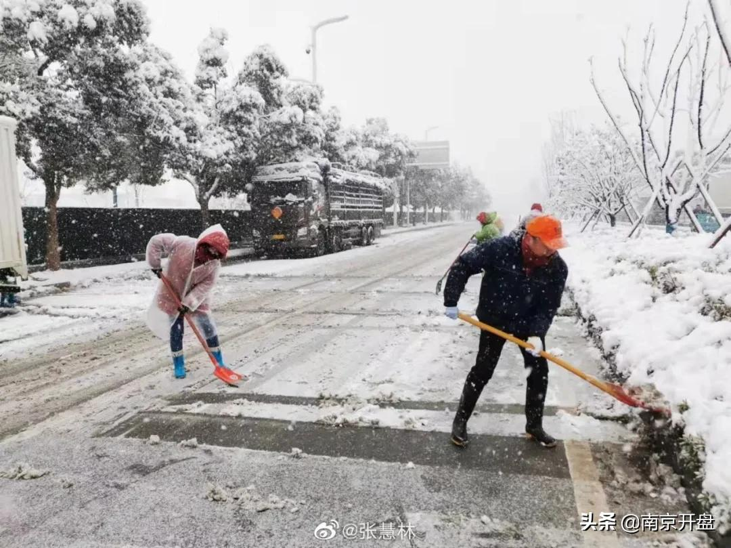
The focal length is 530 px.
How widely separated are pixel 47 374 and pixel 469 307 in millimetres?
5756

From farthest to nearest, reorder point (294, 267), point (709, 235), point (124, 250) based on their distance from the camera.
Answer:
1. point (124, 250)
2. point (294, 267)
3. point (709, 235)

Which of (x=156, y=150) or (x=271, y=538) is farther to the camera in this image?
(x=156, y=150)

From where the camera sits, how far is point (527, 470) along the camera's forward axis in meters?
3.16

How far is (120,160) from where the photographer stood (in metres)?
12.8

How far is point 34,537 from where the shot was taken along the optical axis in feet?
8.38

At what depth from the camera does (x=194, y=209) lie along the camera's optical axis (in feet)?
68.8

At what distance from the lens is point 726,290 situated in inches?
158

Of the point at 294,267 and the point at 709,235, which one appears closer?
the point at 709,235

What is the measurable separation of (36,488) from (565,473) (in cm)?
307

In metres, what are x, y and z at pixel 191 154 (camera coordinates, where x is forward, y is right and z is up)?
(14.20, -4.68, 3.21)

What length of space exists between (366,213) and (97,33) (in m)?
13.4

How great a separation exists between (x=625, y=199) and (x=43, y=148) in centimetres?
1660

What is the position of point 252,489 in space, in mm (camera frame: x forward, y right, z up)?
(2953, -632, -1208)

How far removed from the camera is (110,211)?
54.4 feet

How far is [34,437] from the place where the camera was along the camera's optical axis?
12.2 ft

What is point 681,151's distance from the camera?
12500mm

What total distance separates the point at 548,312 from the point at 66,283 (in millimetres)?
11082

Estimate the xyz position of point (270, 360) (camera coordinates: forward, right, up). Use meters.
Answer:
(5.54, -1.00, -0.91)

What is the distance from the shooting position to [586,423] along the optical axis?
149 inches

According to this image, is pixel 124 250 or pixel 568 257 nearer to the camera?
pixel 568 257

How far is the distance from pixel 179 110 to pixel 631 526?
13624mm

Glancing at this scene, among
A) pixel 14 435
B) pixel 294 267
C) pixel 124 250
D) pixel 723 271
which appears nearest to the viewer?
pixel 14 435
